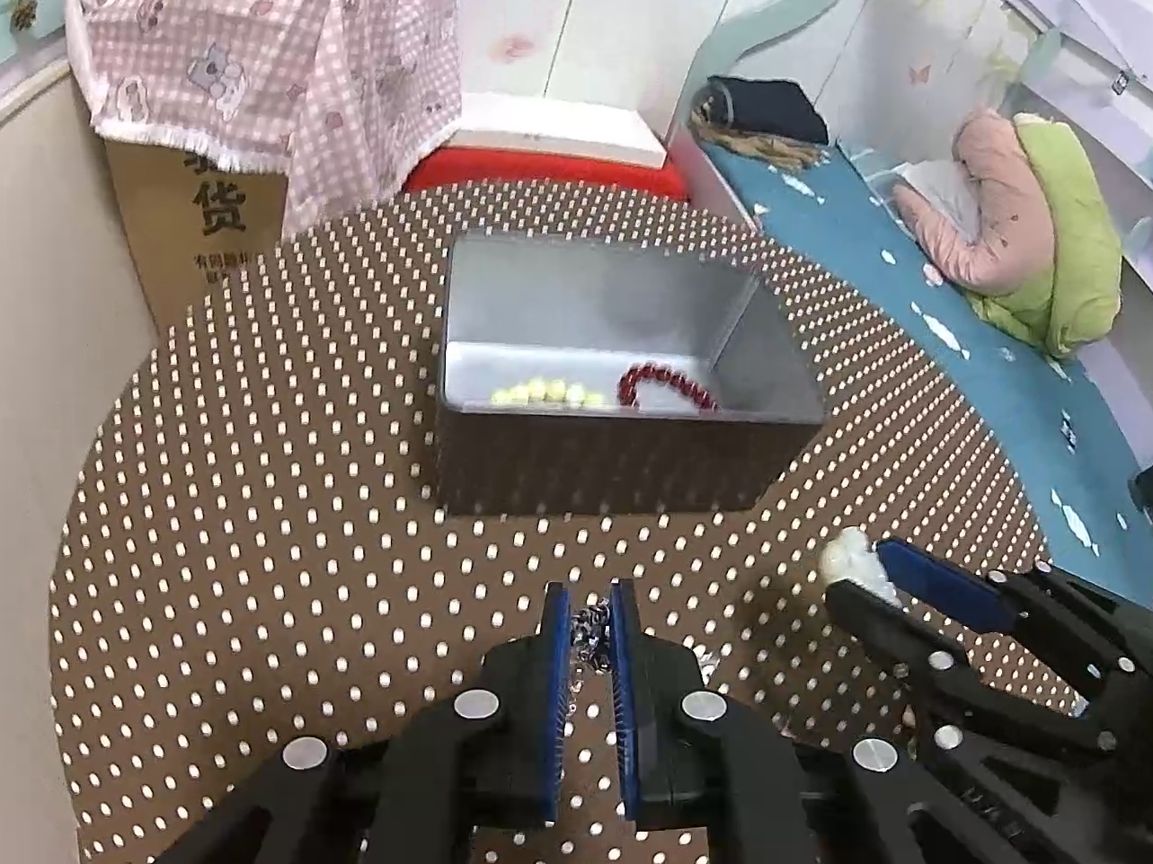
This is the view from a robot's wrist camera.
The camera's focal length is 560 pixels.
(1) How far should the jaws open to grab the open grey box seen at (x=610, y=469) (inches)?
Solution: That'd be about 4.7 inches.
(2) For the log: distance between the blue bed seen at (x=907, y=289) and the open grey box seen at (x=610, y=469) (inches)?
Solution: About 47.0 inches.
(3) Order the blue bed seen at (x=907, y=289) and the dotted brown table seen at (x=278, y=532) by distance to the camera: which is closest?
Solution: Looks like the dotted brown table.
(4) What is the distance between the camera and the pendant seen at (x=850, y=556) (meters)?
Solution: Roughly 0.189 meters from the viewpoint.
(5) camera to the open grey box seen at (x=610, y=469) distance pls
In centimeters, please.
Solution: It's about 20.7 centimeters away.
